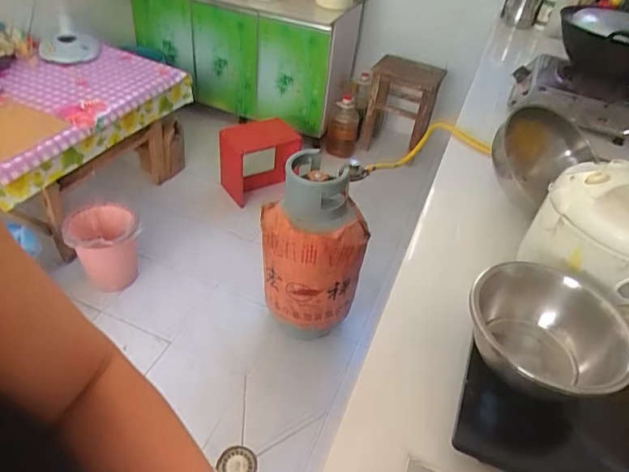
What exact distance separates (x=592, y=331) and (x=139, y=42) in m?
2.658

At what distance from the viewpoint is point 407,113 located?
2.548 m

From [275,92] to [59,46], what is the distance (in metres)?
1.030

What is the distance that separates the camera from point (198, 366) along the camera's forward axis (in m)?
1.636

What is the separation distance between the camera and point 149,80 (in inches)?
75.67

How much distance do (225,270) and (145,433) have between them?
1.594 m

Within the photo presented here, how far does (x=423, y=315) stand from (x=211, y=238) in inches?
55.39

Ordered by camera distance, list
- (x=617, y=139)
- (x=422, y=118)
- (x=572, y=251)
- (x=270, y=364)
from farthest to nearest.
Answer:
1. (x=422, y=118)
2. (x=270, y=364)
3. (x=617, y=139)
4. (x=572, y=251)

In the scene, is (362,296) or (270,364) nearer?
(270,364)

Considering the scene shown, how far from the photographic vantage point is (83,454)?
0.351m

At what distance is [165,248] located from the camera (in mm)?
2000

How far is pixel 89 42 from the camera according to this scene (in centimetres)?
200.8

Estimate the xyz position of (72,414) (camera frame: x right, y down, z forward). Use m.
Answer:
(-0.186, 0.137, 0.356)

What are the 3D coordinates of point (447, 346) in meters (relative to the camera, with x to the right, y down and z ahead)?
(0.216, 0.181, 0.755)

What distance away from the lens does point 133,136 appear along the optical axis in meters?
1.847

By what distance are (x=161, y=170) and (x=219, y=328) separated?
892 mm

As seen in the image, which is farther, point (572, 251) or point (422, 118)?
point (422, 118)

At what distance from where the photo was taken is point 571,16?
134.0cm

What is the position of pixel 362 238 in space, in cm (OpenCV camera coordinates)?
(14.9, 0.6, 142.6)

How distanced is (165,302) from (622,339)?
158.7 cm

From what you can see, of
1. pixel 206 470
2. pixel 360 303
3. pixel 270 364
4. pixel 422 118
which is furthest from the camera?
pixel 422 118

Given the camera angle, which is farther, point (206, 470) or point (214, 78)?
point (214, 78)

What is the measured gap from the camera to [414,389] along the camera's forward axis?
2.332 feet
